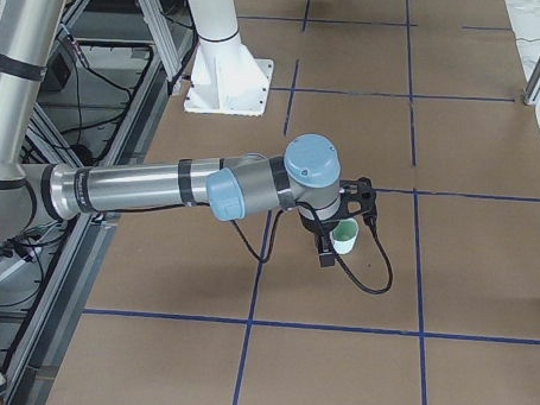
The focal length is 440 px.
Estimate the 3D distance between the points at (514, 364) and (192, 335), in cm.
72.5
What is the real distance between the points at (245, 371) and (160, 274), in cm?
32.9
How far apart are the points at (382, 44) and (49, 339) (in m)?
1.813
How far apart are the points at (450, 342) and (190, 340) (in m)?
0.592
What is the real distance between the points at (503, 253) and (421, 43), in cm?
88.9
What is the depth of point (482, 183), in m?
1.261
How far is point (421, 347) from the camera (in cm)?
98.9
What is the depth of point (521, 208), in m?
1.210
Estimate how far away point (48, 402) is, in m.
0.924
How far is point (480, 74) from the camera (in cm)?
152.9
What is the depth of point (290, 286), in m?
1.074
